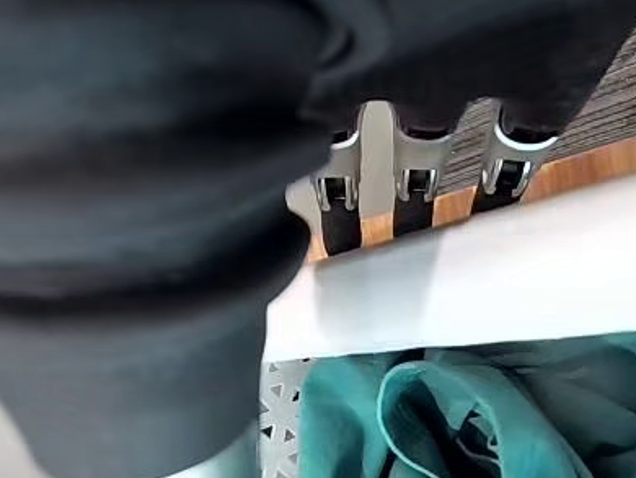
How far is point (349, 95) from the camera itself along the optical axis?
0.075m

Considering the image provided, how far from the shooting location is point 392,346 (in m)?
0.129

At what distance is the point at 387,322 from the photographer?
0.127 metres

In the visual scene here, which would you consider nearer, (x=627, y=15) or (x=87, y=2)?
(x=87, y=2)

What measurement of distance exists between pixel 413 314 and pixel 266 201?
0.240 ft

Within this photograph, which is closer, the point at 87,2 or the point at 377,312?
the point at 87,2

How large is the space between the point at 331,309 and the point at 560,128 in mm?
74

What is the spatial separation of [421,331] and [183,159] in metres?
0.088

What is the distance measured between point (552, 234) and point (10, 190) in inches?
3.60

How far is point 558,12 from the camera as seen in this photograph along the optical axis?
7.0 centimetres

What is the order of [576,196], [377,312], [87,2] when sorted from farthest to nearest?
[377,312], [576,196], [87,2]

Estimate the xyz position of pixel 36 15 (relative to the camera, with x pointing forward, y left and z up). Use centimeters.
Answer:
(4.1, 2.1, 1.6)

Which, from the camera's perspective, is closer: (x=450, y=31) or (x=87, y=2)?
(x=87, y=2)

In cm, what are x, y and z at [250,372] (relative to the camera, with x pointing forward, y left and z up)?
(6.4, 0.9, -1.7)

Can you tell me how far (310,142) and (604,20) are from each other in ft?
0.160

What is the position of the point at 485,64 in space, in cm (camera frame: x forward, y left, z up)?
(8.1, -2.8, 2.9)

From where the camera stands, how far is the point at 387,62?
2.85 inches

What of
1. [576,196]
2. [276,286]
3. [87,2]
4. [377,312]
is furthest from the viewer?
[377,312]

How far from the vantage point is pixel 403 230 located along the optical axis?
0.150 m

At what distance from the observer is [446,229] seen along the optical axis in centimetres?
12.0

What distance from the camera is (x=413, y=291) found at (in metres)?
0.120

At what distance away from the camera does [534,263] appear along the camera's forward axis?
0.328ft
